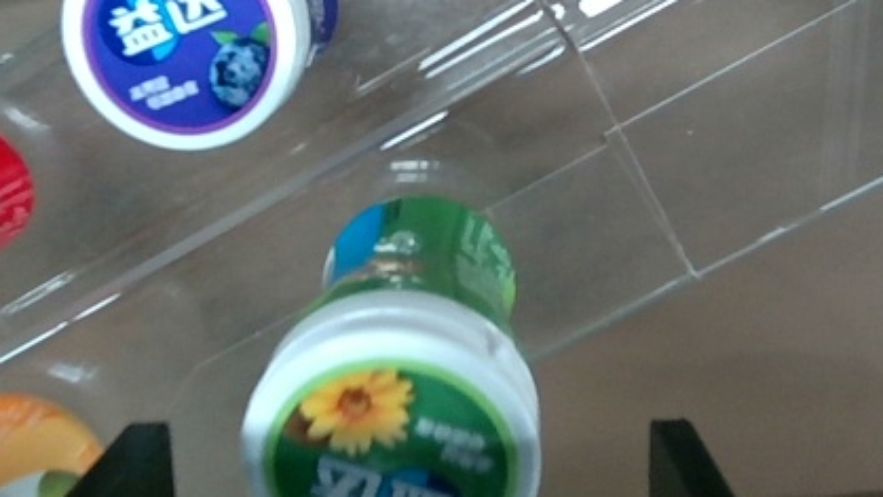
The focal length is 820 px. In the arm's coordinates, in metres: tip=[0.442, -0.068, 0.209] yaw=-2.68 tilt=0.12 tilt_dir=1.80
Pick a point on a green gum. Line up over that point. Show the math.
Green gum: pixel (396, 430)
Spot straight below the gripper: (418, 429)
Error right in the image ≈ -0.004 m
Error up in the image ≈ 0.006 m
Image right, in the arm's axes = (cos(yaw), sin(yaw)) = (cos(-2.68), sin(-2.68)) = (-0.895, -0.445)
Image up, in the arm's axes = (-sin(yaw), cos(yaw)) = (0.445, -0.895)
Move = error right × image right + error up × image up = -0.004 × (-0.895, -0.445) + 0.006 × (0.445, -0.895) = (0.006, -0.004) m
New position = tip + move = (0.442, -0.068) + (0.006, -0.004) = (0.448, -0.072) m
Length of the move = √(0.006² + (-0.004)²) = 0.007 m
Lined up to begin with (within 0.02 m)? 0.007 < 0.02, so yes
